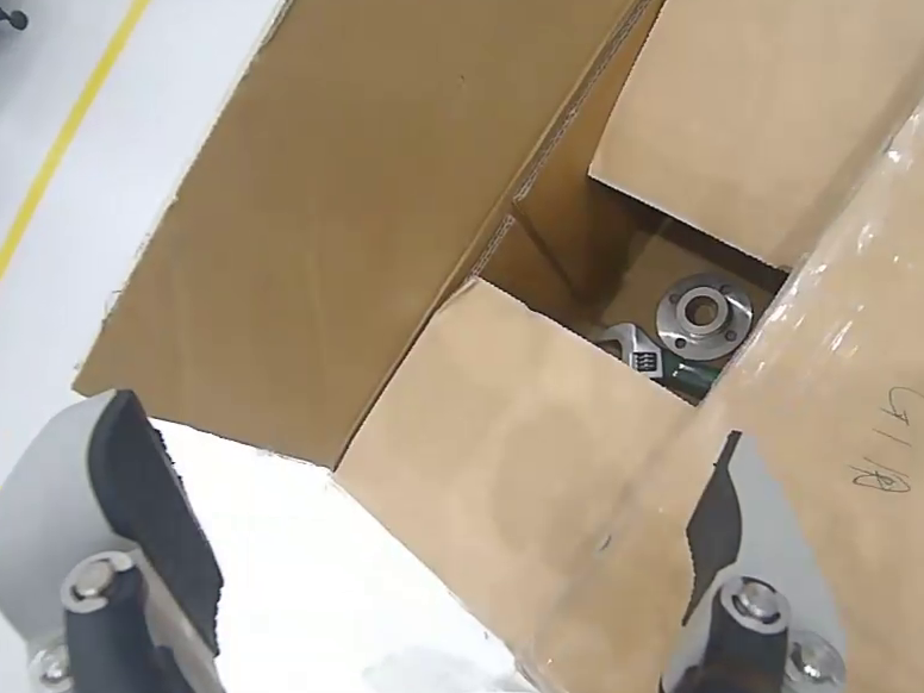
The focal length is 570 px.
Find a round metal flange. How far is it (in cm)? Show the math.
Location: (705, 314)
Edges: (705, 273), (705, 361)
Size in pixels = 361 - 273 = 88 px
Actual size ≈ 5.3 cm
Distance = focal length · actual size / size in pixels = 570 · 5.3 / 88 = 34.3 cm
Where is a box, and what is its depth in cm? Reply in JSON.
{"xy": [409, 245], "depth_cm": 25.6}
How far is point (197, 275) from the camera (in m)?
0.22
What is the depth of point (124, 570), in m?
0.08
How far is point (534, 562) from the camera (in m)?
0.23
